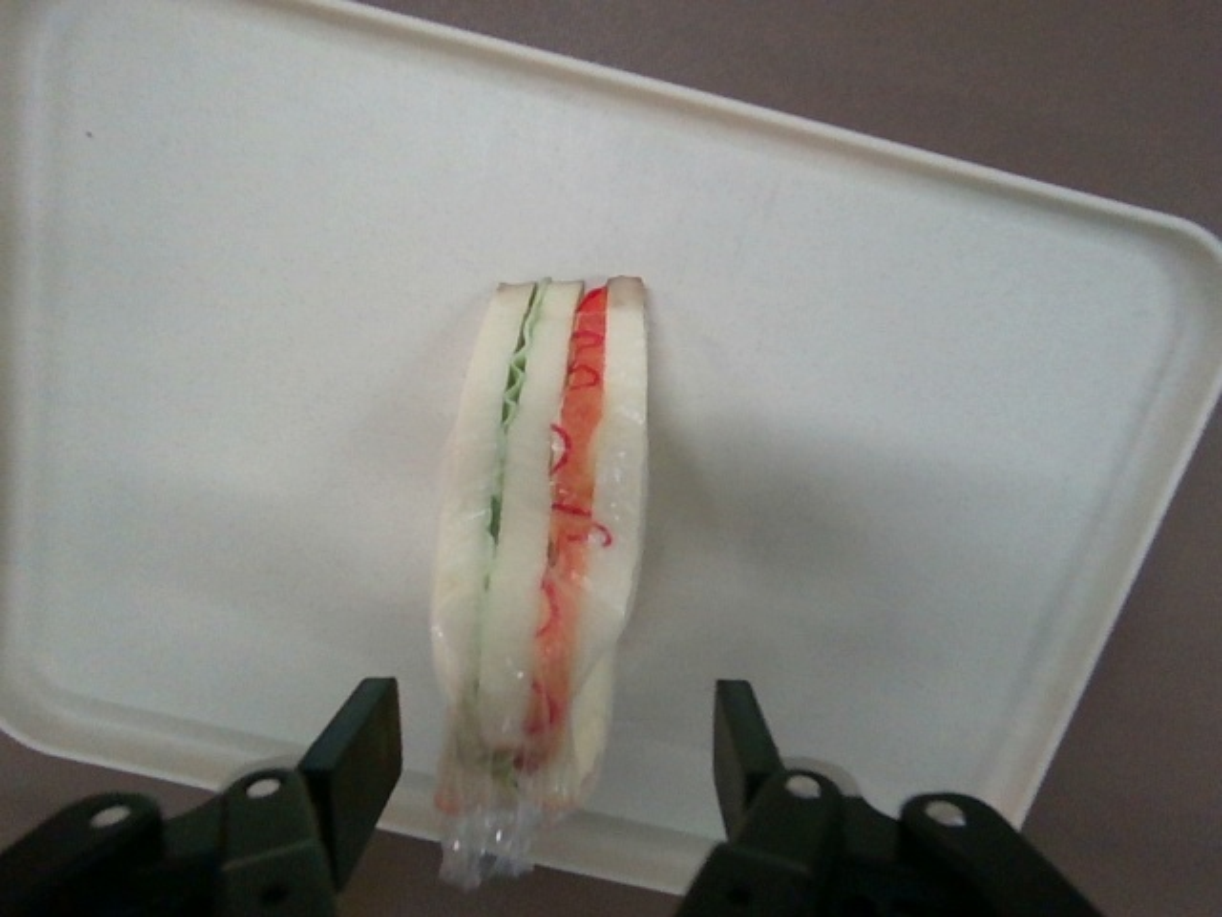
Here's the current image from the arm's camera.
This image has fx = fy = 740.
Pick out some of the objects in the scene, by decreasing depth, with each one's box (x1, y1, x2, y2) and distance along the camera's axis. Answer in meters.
- white tray: [0, 0, 1222, 890], 0.240 m
- wrapped sandwich: [432, 277, 647, 886], 0.189 m

